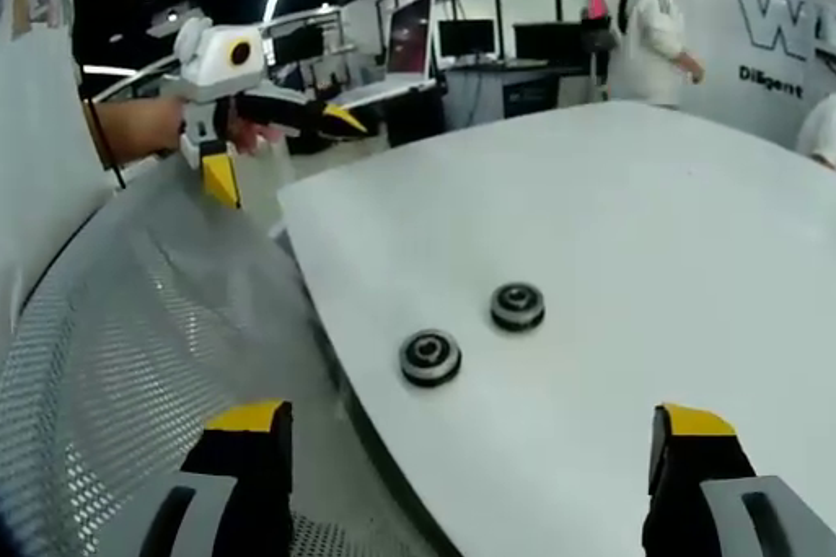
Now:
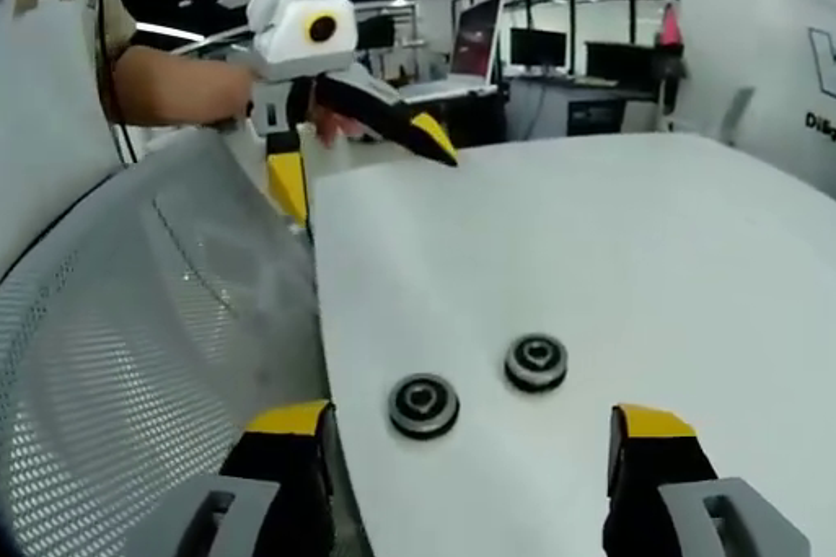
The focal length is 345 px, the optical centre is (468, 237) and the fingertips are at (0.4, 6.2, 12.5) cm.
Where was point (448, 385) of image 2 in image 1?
[448, 335]
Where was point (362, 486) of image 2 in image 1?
[391, 437]
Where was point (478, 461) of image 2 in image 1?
[485, 400]
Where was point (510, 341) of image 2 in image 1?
[492, 291]
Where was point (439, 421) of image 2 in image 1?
[446, 366]
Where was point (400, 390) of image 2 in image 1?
[407, 346]
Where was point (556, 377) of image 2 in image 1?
[536, 315]
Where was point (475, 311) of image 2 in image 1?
[454, 275]
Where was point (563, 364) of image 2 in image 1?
[540, 304]
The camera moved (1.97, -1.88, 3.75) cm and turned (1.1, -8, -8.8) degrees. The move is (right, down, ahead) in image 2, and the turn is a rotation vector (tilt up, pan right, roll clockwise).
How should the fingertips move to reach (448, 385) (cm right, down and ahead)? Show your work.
In image 1: (448, 335)
Lens distortion: too large to triangulate
Depth by eye ≈ 20.0 cm
Right of the camera ≈ -1.2 cm
Down from the camera ≈ 9.2 cm
Offset = (right, down, depth) − fingertips = (-1.2, 9.2, 20.0) − (0.4, 6.2, 12.5) = (-1.6, 3.0, 7.5) cm
Between the fingers? no
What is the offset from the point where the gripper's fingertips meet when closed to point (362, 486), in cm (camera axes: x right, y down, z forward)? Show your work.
In image 1: (391, 437)
Lens distortion: too large to triangulate
Depth by eye ≈ 15.4 cm
Right of the camera ≈ -6.1 cm
Down from the camera ≈ 14.3 cm
Offset = (right, down, depth) − fingertips = (-6.1, 14.3, 15.4) − (0.4, 6.2, 12.5) = (-6.5, 8.1, 2.9) cm
Between the fingers? no
